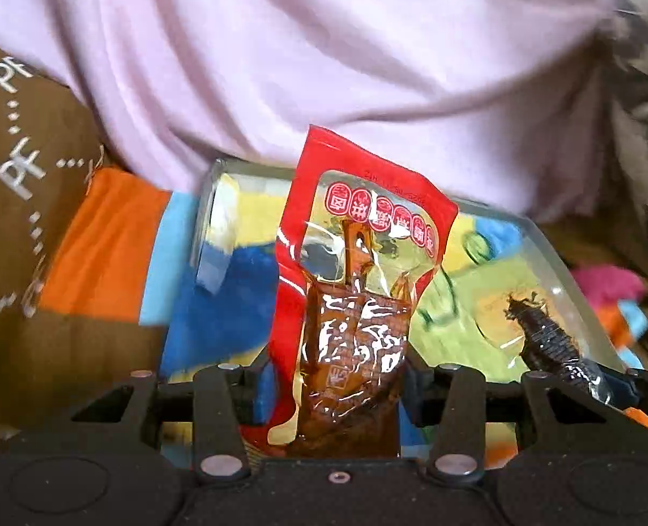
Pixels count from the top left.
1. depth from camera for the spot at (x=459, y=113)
39.3 cm
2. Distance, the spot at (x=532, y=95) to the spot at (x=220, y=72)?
36.6 cm
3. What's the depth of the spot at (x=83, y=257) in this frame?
22.8 cm
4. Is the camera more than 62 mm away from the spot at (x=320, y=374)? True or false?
true
